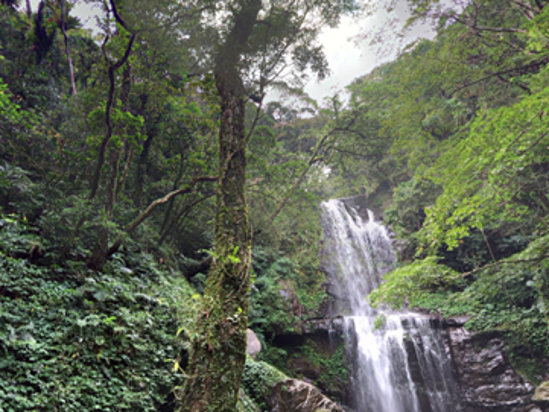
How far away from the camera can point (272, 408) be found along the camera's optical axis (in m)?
6.25

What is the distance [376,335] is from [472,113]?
8048 millimetres

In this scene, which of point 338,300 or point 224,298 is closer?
point 224,298

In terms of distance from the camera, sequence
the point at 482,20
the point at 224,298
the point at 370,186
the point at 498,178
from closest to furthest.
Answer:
1. the point at 224,298
2. the point at 498,178
3. the point at 482,20
4. the point at 370,186

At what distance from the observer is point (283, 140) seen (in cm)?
1980

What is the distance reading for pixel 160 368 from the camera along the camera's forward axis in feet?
15.8

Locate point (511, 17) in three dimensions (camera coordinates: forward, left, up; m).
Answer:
(8.21, -6.49, 5.13)

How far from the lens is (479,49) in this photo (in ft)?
26.3

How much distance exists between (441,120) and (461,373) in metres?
7.73

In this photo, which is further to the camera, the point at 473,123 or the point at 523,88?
the point at 523,88

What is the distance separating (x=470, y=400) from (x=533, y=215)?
17.9ft

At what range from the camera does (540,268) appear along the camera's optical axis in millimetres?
8032

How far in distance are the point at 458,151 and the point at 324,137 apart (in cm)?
566

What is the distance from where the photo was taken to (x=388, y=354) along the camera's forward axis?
10.2 m

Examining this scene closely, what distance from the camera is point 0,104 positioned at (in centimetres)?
622

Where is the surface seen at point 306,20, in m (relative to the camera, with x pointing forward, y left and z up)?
(5.26, -0.57, 3.05)

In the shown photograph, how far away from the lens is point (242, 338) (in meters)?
2.67

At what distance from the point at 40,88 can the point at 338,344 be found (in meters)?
11.4

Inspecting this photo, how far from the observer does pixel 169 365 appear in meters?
4.92

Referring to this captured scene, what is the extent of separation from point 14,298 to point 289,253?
357 inches

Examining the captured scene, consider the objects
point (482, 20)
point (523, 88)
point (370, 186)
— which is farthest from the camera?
point (370, 186)

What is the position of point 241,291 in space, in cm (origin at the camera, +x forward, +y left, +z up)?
(285, 25, -70)

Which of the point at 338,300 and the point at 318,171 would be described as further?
the point at 338,300
